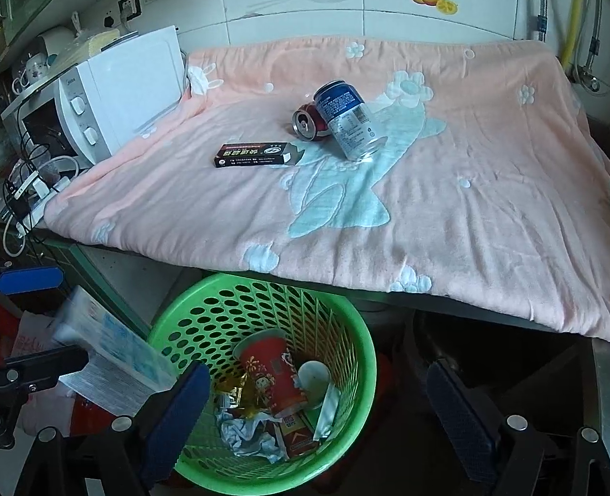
[INFO] point (232, 208) depth (cm): 35.6
[INFO] distance from camera to point (173, 412) (cm): 7.3
[INFO] camera-to-point (267, 44) distance (cm): 56.9
